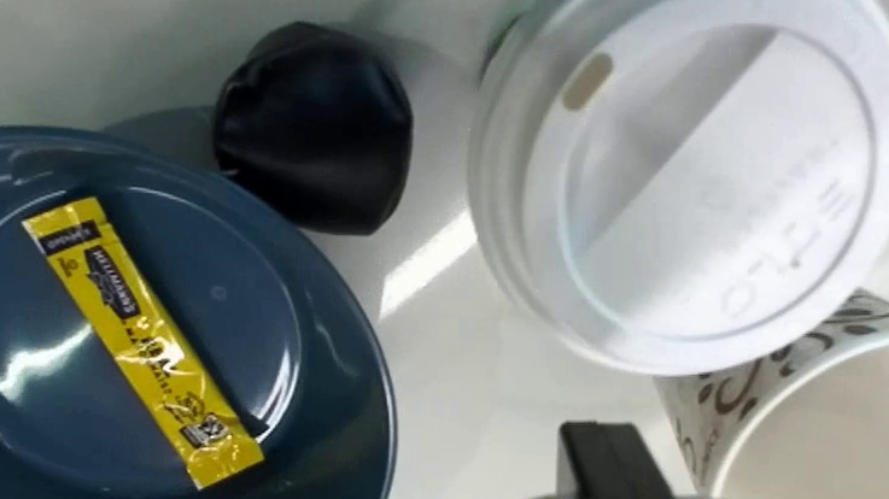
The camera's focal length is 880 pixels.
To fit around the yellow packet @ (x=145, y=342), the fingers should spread 0.024 metres.
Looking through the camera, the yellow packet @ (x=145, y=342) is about 0.287 metres away.
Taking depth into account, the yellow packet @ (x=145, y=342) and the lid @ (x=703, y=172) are 0.192 metres apart.
